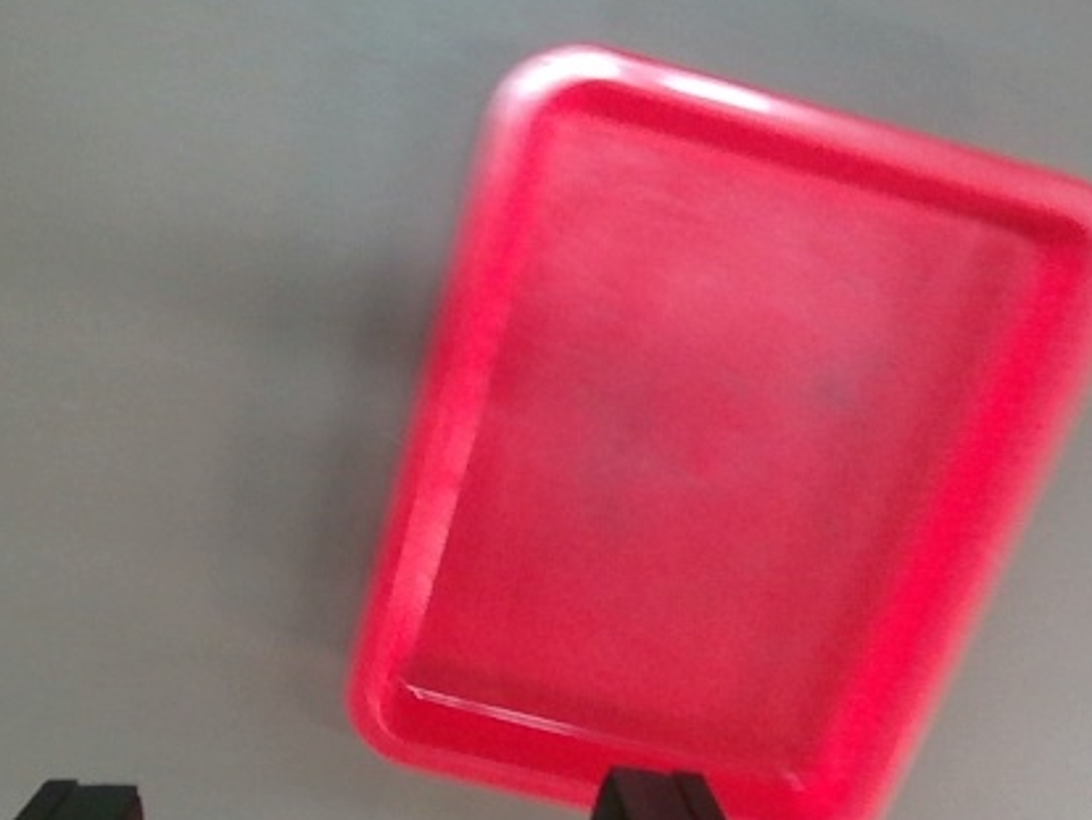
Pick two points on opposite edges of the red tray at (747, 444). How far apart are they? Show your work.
True size ≈ 26.7 cm
Opposite edges: (423, 387), (1015, 534)
Apparent size = √((1015 - 423)² + (534 - 387)²) = 610 px
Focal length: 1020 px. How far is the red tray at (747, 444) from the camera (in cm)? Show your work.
Distance = focal length × true size / apparent size = 1020 × 26.7 / 610 = 44.6 cm
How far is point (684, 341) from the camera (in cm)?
45.1
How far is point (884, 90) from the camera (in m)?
0.416
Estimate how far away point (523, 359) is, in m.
0.455
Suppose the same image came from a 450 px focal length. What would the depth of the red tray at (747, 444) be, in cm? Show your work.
Distance = focal length × true size / apparent size = 450 × 26.7 / 610 = 19.7 cm
